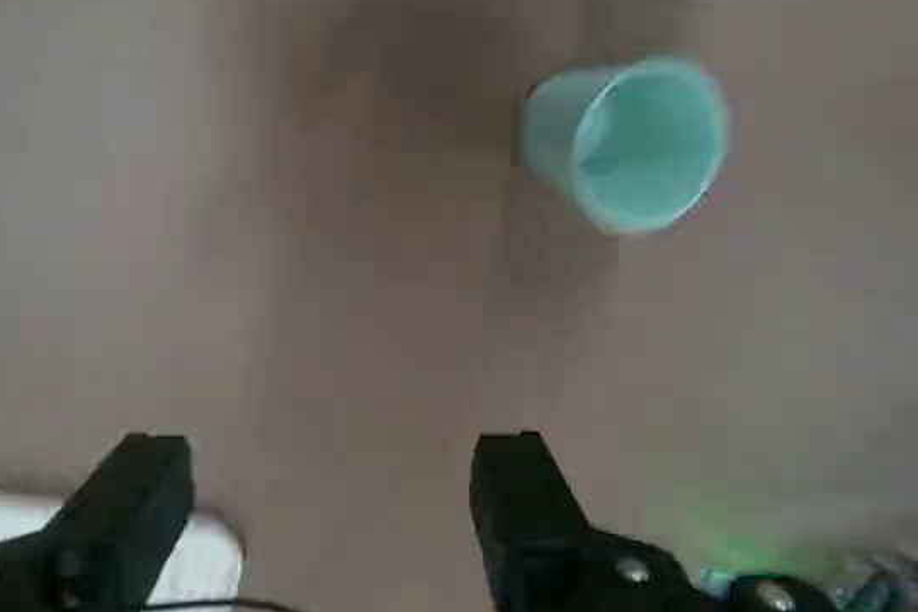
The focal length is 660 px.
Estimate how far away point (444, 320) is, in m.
0.39
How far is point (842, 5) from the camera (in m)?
0.39
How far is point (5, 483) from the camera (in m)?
0.36
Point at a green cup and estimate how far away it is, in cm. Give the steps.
Location: (629, 140)
Edge pixels: (527, 166), (726, 131)
Size in the image = sqrt((726 - 527)^2 + (166 - 131)^2) = 202 px
Physical size: about 9.8 cm
Depth = focal length * physical size / size in the image = 660 * 9.8 / 202 = 32.0 cm
